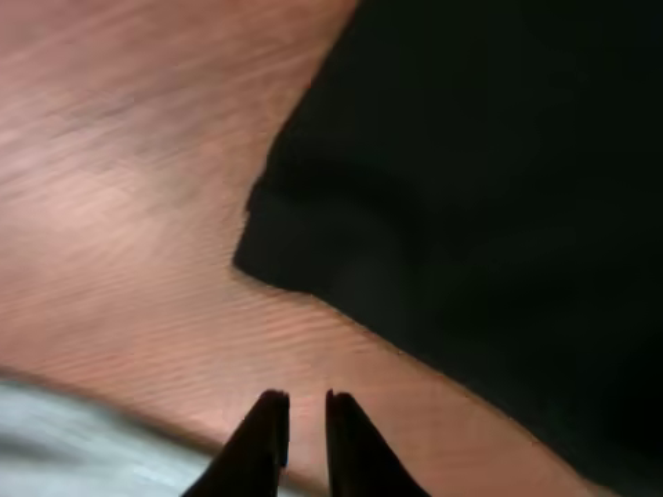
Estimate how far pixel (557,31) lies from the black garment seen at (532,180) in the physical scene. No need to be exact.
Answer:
About 4 centimeters.
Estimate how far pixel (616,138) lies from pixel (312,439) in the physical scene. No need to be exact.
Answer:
About 13 centimeters.
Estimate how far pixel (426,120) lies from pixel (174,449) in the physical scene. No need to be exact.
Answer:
About 14 centimeters.
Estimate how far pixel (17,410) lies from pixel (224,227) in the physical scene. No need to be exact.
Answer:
About 12 centimeters.
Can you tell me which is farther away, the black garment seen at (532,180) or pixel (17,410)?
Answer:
Pixel (17,410), I'd say.
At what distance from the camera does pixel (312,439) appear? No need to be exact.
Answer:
15 centimeters from the camera.
